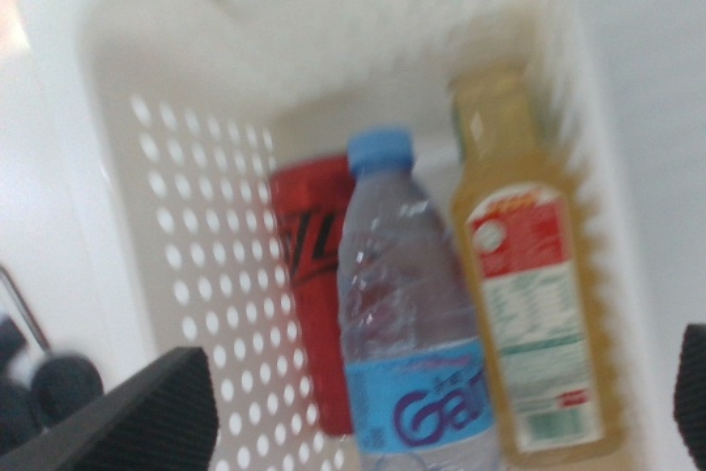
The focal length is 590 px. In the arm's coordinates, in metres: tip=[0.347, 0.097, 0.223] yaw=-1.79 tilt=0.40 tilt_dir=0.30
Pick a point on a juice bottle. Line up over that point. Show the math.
Juice bottle: at (530, 308)
Going straight down, the gripper lands at: (497, 297)
Error right in the image ≈ 0.014 m
Error up in the image ≈ -0.004 m
Image right, in the arm's axes = (cos(yaw), sin(yaw)) = (cos(-1.79), sin(-1.79)) = (-0.217, -0.976)
Image up, in the arm's axes = (-sin(yaw), cos(yaw)) = (0.976, -0.217)
Move = error right · image right + error up · image up = 0.014 · (-0.217, -0.976) + (-0.004) · (0.976, -0.217) = (-0.007, -0.013) m
Goal = tip + move = (0.347, 0.097) + (-0.007, -0.013) = (0.340, 0.084) m
Distance to move = √((-0.007)² + (-0.013)²) = 0.015 m
Lined up before the move (within 0.02 m)? 0.015 < 0.02, so yes
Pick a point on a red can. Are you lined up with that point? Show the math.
Red can: at (309, 249)
Going straight down, the gripper lands at: (497, 297)
Error right in the image ≈ -0.100 m
Error up in the image ≈ 0.022 m
Image right, in the arm's axes = (cos(yaw), sin(yaw)) = (cos(-1.79), sin(-1.79)) = (-0.217, -0.976)
Image up, in the arm's axes = (-sin(yaw), cos(yaw)) = (0.976, -0.217)
Move = error right · image right + error up · image up = -0.100 · (-0.217, -0.976) + 0.022 · (0.976, -0.217) = (0.043, 0.093) m
Goal = tip + move = (0.347, 0.097) + (0.043, 0.093) = (0.390, 0.190) m
Distance to move = √(0.043² + 0.093²) = 0.102 m
Lined up (within 0.02 m)? 0.102 ≥ 0.02, so no
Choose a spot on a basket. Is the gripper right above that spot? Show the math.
Basket: at (157, 170)
Going straight down, the gripper lands at: (497, 297)
Error right in the image ≈ -0.137 m
Error up in the image ≈ 0.060 m
Image right, in the arm's axes = (cos(yaw), sin(yaw)) = (cos(-1.79), sin(-1.79)) = (-0.217, -0.976)
Image up, in the arm's axes = (-sin(yaw), cos(yaw)) = (0.976, -0.217)
Move = error right · image right + error up · image up = -0.137 · (-0.217, -0.976) + 0.060 · (0.976, -0.217) = (0.088, 0.121) m
Goal = tip + move = (0.347, 0.097) + (0.088, 0.121) = (0.435, 0.218) m
Distance to move = √(0.088² + 0.121²) = 0.150 m
Lined up (within 0.02 m)? 0.150 ≥ 0.02, so no
